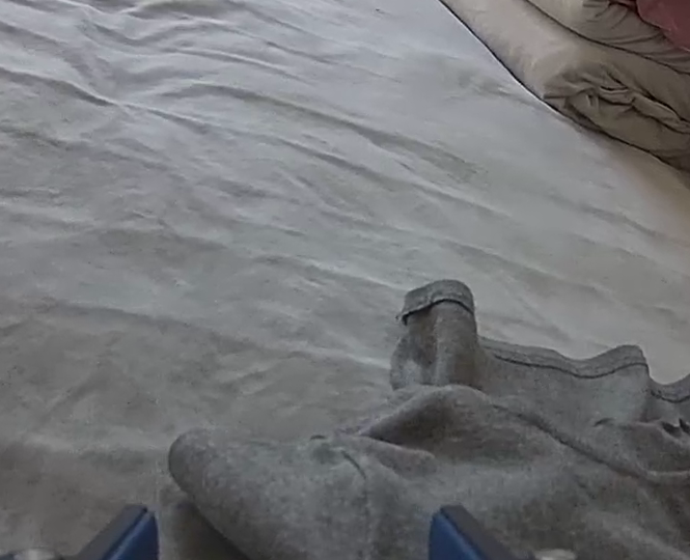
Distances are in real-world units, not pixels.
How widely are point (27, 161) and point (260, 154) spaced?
0.139 metres

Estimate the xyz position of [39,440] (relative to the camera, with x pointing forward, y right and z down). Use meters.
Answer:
(0.211, -0.089, 0.046)

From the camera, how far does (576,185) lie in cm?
64.6

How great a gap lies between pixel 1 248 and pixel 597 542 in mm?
232

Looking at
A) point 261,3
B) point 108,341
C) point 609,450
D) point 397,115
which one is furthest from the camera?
point 261,3

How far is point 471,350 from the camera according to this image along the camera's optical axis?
325 millimetres

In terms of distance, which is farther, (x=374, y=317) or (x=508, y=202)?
(x=508, y=202)

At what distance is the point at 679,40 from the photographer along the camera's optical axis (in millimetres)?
811

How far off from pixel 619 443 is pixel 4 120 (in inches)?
12.32

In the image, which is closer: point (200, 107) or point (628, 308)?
point (200, 107)

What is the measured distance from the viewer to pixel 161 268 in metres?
0.303

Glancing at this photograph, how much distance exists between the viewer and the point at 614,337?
45.5 cm

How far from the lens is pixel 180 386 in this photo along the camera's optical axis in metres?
0.255

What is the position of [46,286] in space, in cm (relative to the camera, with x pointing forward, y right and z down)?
(26.0, -10.5, 0.1)

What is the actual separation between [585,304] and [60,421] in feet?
1.142

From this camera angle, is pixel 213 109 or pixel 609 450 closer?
pixel 609 450

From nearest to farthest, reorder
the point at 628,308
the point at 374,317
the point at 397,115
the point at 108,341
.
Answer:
the point at 108,341
the point at 374,317
the point at 628,308
the point at 397,115

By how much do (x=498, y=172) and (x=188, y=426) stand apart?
38.9 centimetres

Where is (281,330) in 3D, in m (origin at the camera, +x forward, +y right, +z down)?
(0.306, -0.025, 0.020)

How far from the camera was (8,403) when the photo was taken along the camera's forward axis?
21.5cm

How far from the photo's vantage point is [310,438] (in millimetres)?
263

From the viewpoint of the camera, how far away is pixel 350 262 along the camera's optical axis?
0.373 metres

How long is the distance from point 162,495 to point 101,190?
158 mm
